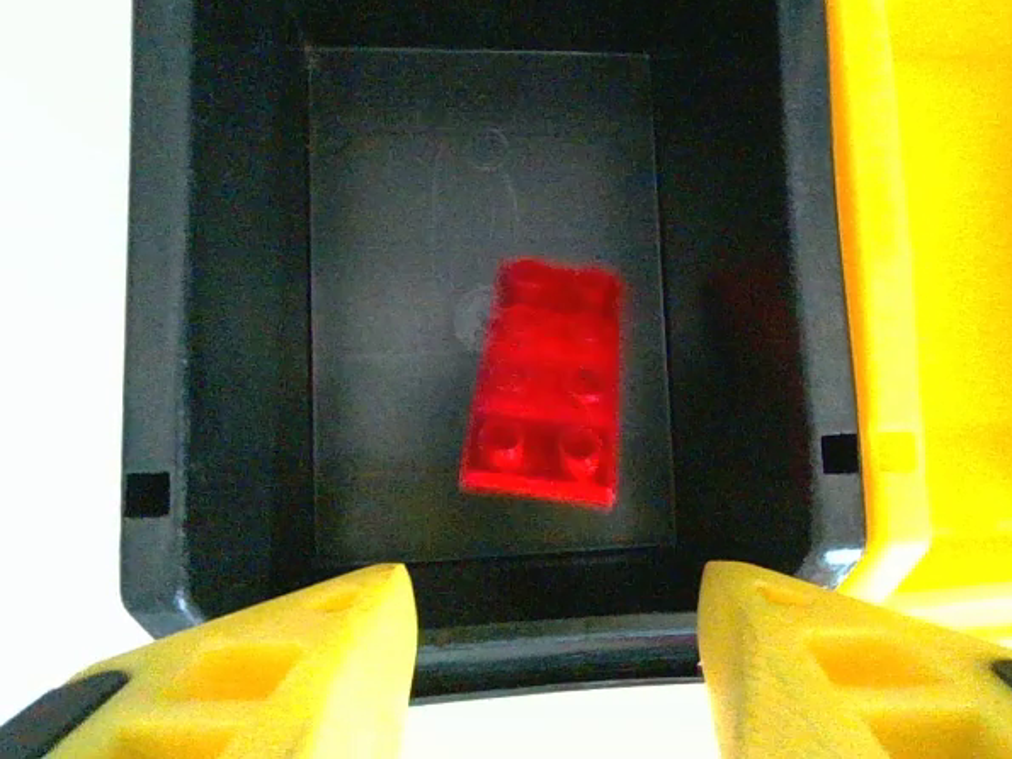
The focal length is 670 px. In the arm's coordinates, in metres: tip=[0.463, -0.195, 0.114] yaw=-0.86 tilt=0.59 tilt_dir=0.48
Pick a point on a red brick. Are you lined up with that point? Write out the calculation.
Red brick: pixel (545, 385)
Going straight down, the gripper lands at: (507, 518)
Error right in the picture ≈ 0.007 m
Error up in the picture ≈ 0.034 m
Picture right, in the arm's axes = (cos(yaw), sin(yaw)) = (cos(-0.86), sin(-0.86)) = (0.652, -0.758)
Picture up, in the arm's axes = (-sin(yaw), cos(yaw)) = (0.758, 0.652)
Move = error right × picture right + error up × picture up = 0.007 × (0.652, -0.758) + 0.034 × (0.758, 0.652) = (0.030, 0.017) m
Goal = tip + move = (0.463, -0.195) + (0.030, 0.017) = (0.493, -0.178) m
Length of the move = √(0.030² + 0.017²) = 0.034 m
Lined up (within 0.02 m)? 0.034 ≥ 0.02, so no
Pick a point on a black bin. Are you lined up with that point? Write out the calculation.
Black bin: pixel (223, 283)
Going straight down, the gripper lands at: (507, 518)
Error right in the picture ≈ -0.055 m
Error up in the picture ≈ 0.050 m
Picture right, in the arm's axes = (cos(yaw), sin(yaw)) = (cos(-0.86), sin(-0.86)) = (0.652, -0.758)
Picture up, in the arm's axes = (-sin(yaw), cos(yaw)) = (0.758, 0.652)
Move = error right × picture right + error up × picture up = -0.055 × (0.652, -0.758) + 0.050 × (0.758, 0.652) = (0.002, 0.074) m
Goal = tip + move = (0.463, -0.195) + (0.002, 0.074) = (0.465, -0.121) m
Length of the move = √(0.002² + 0.074²) = 0.074 m
Lined up (within 0.02 m)? 0.074 ≥ 0.02, so no
